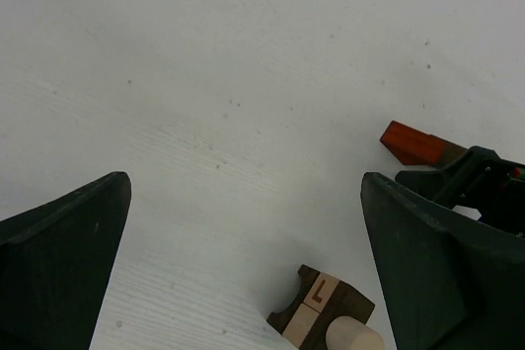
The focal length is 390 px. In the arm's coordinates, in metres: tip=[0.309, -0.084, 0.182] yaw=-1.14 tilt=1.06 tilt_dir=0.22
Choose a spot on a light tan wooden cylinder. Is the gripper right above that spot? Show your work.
Light tan wooden cylinder: pixel (356, 345)
Going straight down, the gripper lands at: (170, 204)
Error right in the picture ≈ 0.116 m
Error up in the picture ≈ -0.095 m
Picture right, in the arm's axes = (cos(yaw), sin(yaw)) = (cos(-1.14), sin(-1.14)) = (0.418, -0.909)
Picture up, in the arm's axes = (-sin(yaw), cos(yaw)) = (0.909, 0.418)
Move = error right × picture right + error up × picture up = 0.116 × (0.418, -0.909) + (-0.095) × (0.909, 0.418) = (-0.038, -0.145) m
New position = tip + move = (0.309, -0.084) + (-0.038, -0.145) = (0.271, -0.229) m
Length of the move = √((-0.038)² + (-0.145)²) = 0.150 m
Lined up (within 0.02 m)? 0.150 ≥ 0.02, so no
